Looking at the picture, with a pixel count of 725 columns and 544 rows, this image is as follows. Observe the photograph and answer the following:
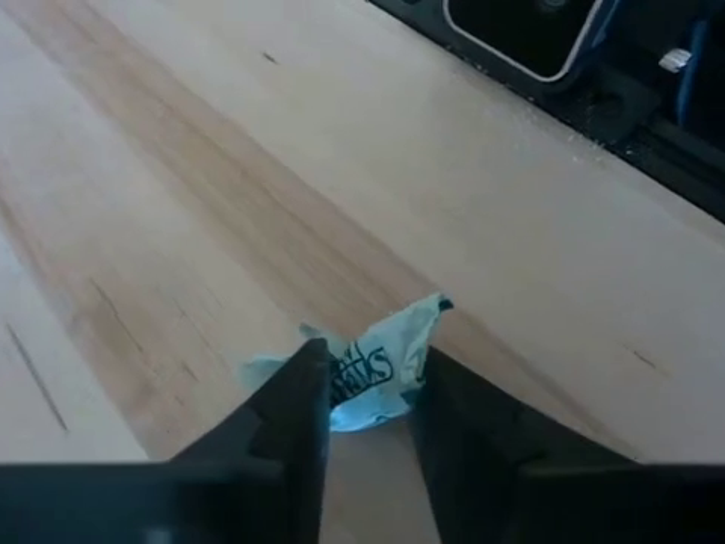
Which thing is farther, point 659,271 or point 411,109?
point 411,109

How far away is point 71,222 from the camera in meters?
0.13

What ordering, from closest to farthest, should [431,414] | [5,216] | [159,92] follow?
1. [431,414]
2. [5,216]
3. [159,92]

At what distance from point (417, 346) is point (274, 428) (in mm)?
35

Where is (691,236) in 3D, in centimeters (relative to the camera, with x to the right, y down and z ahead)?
(8.3, -0.9, 13.0)

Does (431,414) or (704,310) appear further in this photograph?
(704,310)

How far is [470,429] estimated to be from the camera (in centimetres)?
7.1

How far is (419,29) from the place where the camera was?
0.17m

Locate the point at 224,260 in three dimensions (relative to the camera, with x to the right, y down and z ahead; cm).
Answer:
(-3.7, -0.3, 12.7)

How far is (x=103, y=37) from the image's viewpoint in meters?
0.17

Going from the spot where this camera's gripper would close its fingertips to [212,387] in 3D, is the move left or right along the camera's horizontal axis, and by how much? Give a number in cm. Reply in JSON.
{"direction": "left", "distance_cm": 3.7}

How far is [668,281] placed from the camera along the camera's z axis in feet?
0.41

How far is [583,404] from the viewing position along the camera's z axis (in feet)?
0.36

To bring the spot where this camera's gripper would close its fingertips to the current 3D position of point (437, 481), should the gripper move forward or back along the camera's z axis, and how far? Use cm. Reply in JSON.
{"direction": "back", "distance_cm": 2.4}

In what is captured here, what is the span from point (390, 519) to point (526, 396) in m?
0.04

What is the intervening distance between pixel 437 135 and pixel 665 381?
8.5 cm

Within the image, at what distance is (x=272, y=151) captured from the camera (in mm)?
144

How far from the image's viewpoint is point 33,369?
0.11 meters

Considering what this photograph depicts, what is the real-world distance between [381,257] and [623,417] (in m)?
0.07

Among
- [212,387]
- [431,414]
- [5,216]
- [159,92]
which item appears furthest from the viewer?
[159,92]

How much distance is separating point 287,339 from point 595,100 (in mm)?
110

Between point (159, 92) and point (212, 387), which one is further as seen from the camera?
point (159, 92)

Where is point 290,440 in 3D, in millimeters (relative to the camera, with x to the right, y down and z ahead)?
(-9, 22, 63)

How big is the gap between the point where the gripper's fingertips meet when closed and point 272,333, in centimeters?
2.5

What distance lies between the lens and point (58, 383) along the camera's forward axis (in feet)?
0.37

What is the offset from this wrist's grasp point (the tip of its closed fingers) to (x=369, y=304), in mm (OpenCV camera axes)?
(0, -12, 11)
